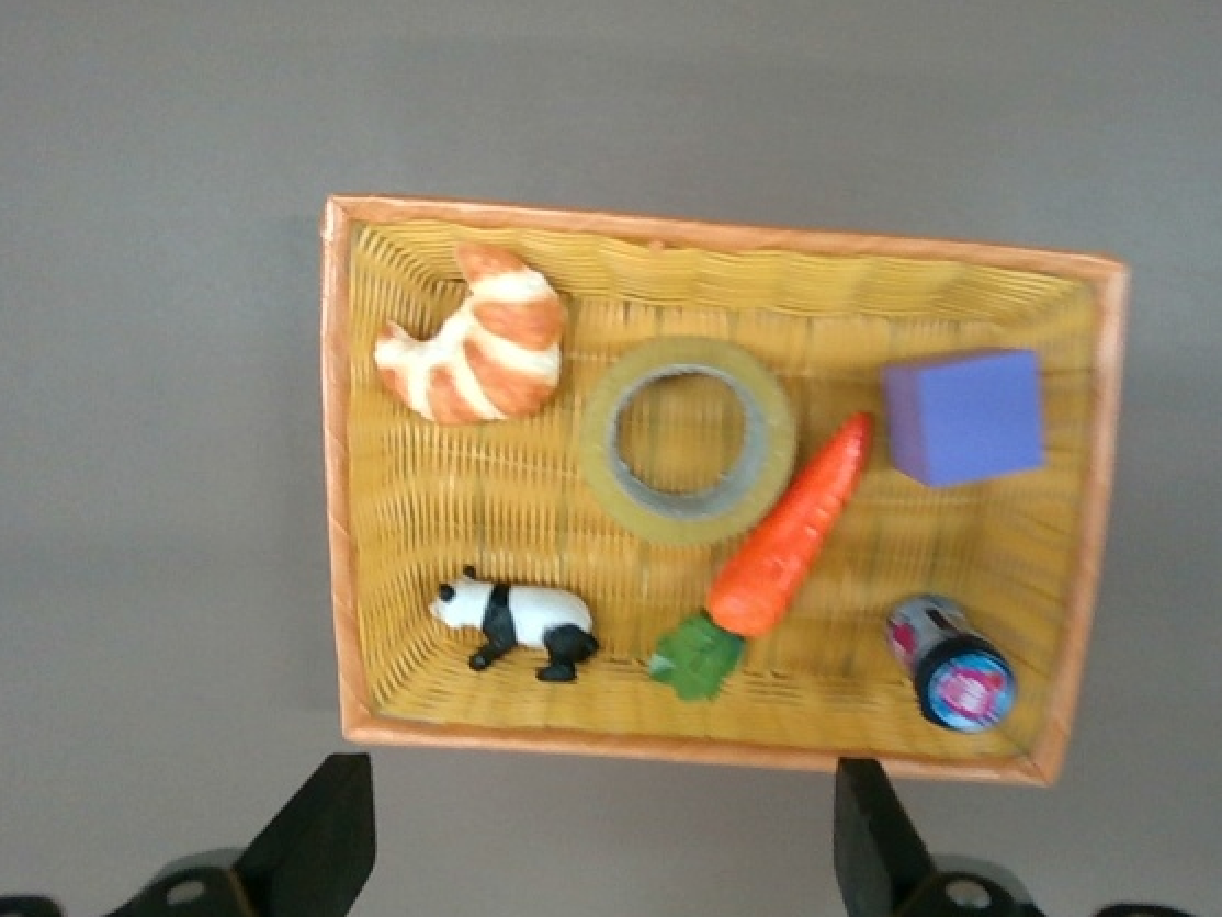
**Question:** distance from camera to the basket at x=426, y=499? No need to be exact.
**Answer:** 49 centimeters

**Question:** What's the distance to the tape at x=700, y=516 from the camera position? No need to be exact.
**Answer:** 45 centimeters

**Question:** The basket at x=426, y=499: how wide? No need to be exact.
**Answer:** 28 centimeters

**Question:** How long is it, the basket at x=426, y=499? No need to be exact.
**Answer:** 40 centimeters

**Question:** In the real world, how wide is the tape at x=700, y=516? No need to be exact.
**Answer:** 11 centimeters

